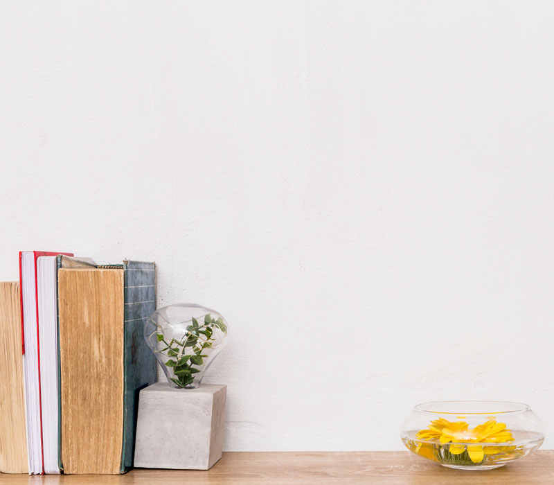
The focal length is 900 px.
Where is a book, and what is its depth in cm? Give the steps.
Position in the image: (32, 357)
Endpoints: (30, 251), (36, 473)
Size in the image = sqrt((36 - 30)^2 + (473 - 251)^2) = 222 px
True size: about 22.1 cm
Distance = focal length * true size / size in the image = 900 * 22.1 / 222 = 89.6 cm
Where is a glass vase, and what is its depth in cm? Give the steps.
Position in the image: (185, 341)
Endpoints: (181, 388), (189, 303)
Size in the image = sqrt((189 - 181)^2 + (388 - 303)^2) = 85 px
True size: about 8.6 cm
Distance = focal length * true size / size in the image = 900 * 8.6 / 85 = 91.1 cm
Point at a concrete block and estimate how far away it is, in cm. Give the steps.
Position in the image: (180, 427)
Endpoints: (134, 453), (226, 397)
Size in the image = sqrt((226 - 134)^2 + (453 - 397)^2) = 108 px
True size: about 10.6 cm
Distance = focal length * true size / size in the image = 900 * 10.6 / 108 = 88.3 cm
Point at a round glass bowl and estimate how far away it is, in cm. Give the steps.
Position in the image: (472, 432)
Endpoints: (400, 434), (543, 435)
Size in the image = sqrt((543 - 400)^2 + (435 - 434)^2) = 143 px
True size: about 14.1 cm
Distance = focal length * true size / size in the image = 900 * 14.1 / 143 = 88.7 cm
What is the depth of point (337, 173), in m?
0.980
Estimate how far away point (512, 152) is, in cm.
97.6
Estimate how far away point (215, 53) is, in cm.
98.9
